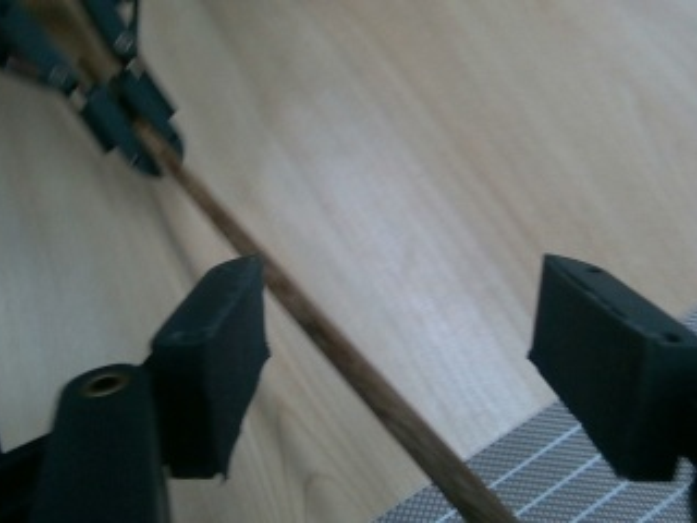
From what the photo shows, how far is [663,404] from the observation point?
67 millimetres

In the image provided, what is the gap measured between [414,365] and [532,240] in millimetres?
80

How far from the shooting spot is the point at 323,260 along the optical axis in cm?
21.1

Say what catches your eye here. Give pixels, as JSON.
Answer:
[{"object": "stick", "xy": [334, 336]}]

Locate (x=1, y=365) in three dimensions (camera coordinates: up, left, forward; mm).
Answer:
(-42, 141, 194)

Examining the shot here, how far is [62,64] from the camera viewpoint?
0.175 m

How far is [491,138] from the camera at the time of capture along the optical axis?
0.773ft

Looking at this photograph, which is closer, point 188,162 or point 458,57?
point 188,162

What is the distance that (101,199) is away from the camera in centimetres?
22.1

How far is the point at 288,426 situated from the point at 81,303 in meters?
0.103

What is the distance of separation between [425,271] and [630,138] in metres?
0.132

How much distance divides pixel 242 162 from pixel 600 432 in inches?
7.64

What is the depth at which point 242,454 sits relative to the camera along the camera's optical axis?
181 millimetres

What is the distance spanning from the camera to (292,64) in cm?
25.2

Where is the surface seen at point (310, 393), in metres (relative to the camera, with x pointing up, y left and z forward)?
(-0.053, 0.015, 0.190)

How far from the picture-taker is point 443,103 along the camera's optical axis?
243 millimetres

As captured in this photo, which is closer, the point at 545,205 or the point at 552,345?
the point at 552,345
